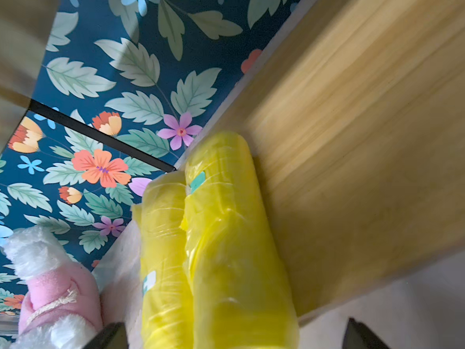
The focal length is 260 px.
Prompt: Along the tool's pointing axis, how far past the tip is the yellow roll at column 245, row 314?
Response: Around 0.6 in

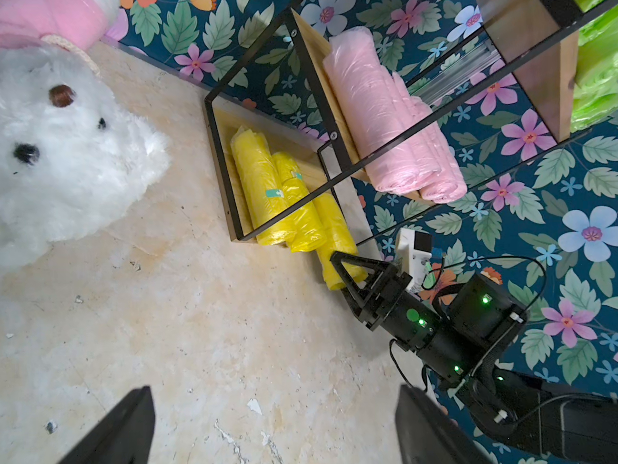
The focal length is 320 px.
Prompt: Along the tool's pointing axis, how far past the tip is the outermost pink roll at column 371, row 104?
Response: Around 10.3 in

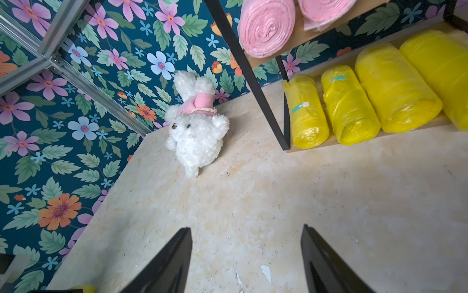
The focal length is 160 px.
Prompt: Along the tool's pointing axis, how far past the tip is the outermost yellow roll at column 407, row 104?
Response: Around 4.9 in

